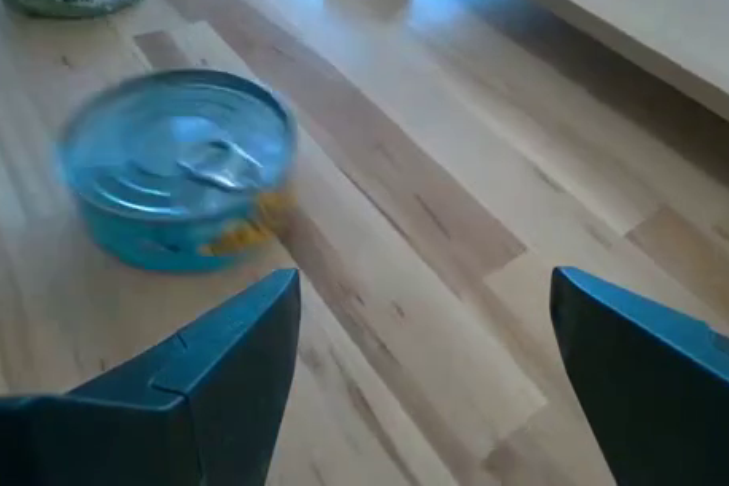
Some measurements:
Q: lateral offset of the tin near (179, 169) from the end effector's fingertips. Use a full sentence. In the left-right direction, the tin near (179, 169) is displaced from the claw by 0.083m to the left.
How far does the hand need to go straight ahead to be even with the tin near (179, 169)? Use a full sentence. To be level with the tin near (179, 169), the gripper must still advance 0.079m.
